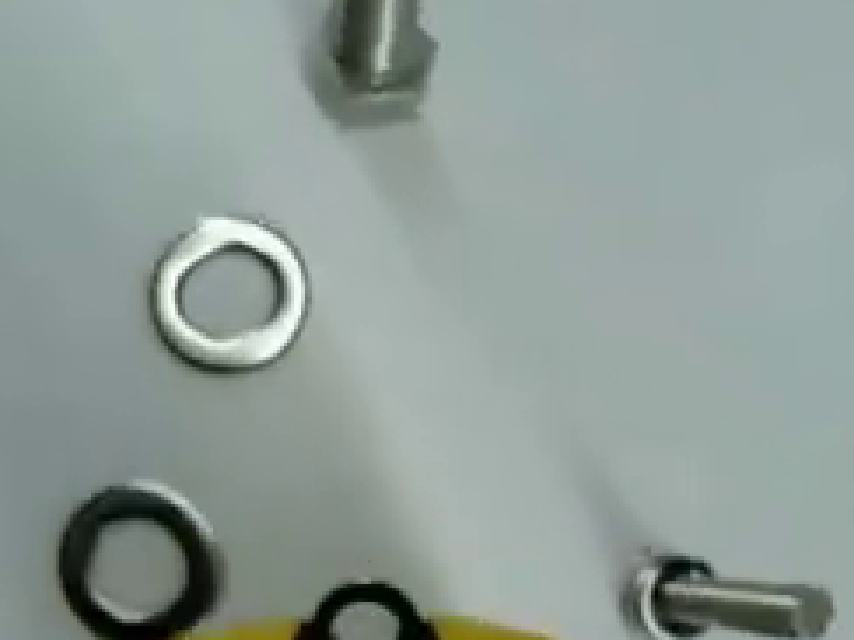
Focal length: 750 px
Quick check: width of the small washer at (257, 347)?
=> 34 millimeters
